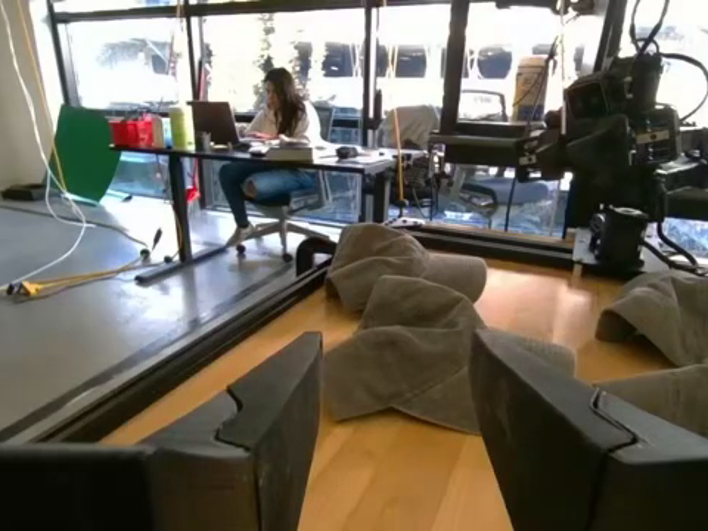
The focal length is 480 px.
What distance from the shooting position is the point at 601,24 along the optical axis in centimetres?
127.0

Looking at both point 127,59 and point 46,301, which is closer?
point 46,301

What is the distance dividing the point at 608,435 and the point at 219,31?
4476mm

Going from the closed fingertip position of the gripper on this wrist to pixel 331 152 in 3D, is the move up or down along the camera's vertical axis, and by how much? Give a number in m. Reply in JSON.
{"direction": "up", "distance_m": 0.629}

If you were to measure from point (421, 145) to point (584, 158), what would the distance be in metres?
2.404

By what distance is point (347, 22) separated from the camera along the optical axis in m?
3.524

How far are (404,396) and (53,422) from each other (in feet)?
0.853

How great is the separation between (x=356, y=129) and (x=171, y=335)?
6.838 feet

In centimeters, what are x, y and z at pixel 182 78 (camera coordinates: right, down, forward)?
(-155.1, -168.3, 430.8)

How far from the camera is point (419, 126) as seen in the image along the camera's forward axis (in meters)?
2.879

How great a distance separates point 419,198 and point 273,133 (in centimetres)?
109.6

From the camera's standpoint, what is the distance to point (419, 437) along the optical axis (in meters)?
0.354

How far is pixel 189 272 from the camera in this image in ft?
10.827

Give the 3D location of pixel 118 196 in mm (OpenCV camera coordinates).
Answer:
(-2382, -694, 4826)

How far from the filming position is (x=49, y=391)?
1.948 meters

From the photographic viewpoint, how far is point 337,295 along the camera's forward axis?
604 mm

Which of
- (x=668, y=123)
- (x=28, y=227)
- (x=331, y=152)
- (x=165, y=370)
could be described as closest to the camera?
(x=165, y=370)

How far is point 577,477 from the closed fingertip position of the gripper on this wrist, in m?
0.050

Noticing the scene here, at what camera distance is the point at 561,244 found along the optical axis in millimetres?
786

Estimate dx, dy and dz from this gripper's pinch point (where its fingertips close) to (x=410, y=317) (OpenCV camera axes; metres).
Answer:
(0.043, 0.030, 0.345)

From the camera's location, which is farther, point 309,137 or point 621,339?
point 309,137

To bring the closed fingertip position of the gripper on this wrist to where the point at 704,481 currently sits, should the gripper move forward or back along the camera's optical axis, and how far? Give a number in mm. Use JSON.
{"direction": "back", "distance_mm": 65}

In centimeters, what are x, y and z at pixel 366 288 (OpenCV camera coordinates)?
(1.4, 2.6, 54.8)

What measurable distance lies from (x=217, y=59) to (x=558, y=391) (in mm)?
4429

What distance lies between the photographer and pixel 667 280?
0.493 meters

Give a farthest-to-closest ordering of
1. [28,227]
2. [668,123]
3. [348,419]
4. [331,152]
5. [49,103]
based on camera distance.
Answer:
[49,103] > [28,227] > [331,152] > [668,123] > [348,419]
